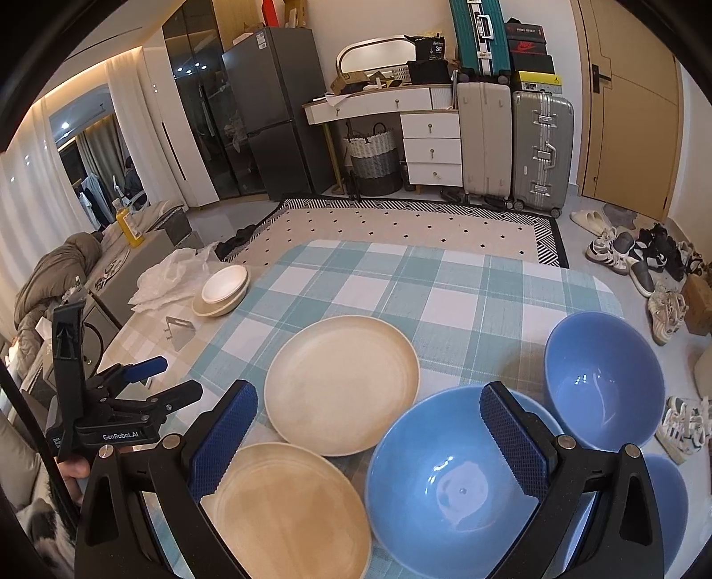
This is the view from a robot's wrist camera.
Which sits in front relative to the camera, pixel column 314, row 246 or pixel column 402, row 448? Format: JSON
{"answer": "pixel column 402, row 448"}
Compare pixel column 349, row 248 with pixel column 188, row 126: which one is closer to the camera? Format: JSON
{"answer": "pixel column 349, row 248"}
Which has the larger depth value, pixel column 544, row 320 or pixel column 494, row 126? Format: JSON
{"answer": "pixel column 494, row 126"}
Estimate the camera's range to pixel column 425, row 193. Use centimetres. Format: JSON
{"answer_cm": 189.9}
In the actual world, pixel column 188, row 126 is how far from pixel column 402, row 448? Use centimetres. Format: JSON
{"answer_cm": 345.1}
